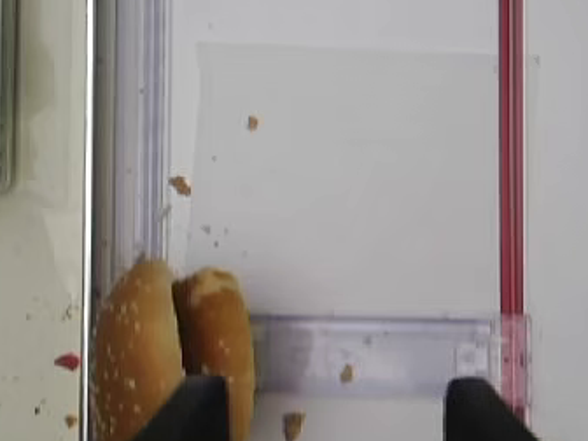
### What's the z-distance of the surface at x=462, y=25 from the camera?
382 millimeters

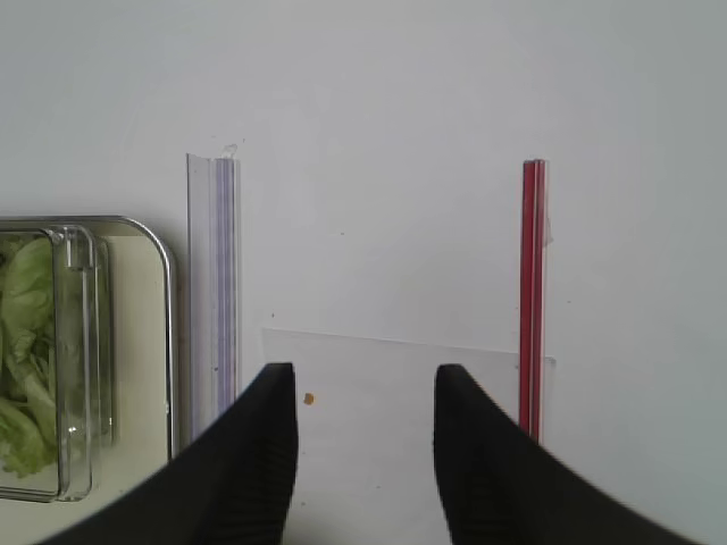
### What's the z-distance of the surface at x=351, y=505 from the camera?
307 millimeters

